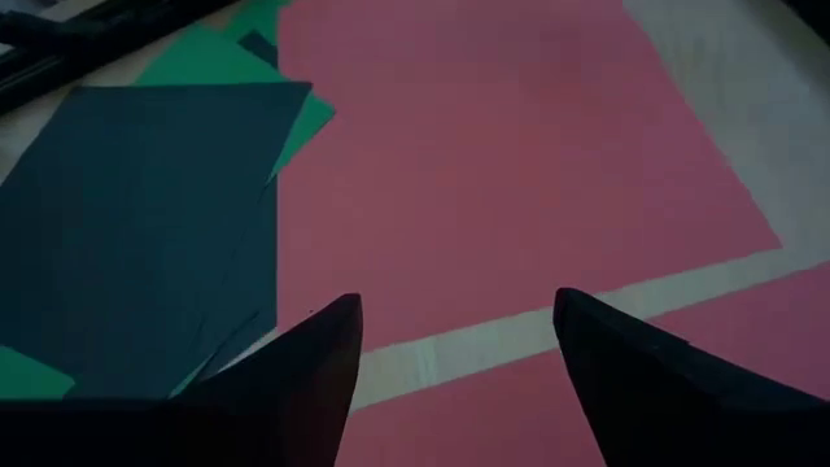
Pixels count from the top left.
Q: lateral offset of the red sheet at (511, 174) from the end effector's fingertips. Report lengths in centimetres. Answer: 4.0 centimeters right
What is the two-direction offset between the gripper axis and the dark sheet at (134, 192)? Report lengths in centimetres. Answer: 22.4 centimeters left / 2.5 centimeters down
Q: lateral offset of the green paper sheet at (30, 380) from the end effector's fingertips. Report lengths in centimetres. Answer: 26.0 centimeters left
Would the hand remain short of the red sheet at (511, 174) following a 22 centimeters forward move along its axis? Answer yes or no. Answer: No
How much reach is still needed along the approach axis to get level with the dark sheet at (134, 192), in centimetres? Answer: Approx. 21.1 centimeters
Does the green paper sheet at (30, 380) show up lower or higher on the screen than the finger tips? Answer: Lower
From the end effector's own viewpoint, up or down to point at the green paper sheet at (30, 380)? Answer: Down
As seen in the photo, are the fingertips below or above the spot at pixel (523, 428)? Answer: Above
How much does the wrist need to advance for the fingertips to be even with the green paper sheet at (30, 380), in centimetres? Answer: Approx. 12.3 centimeters
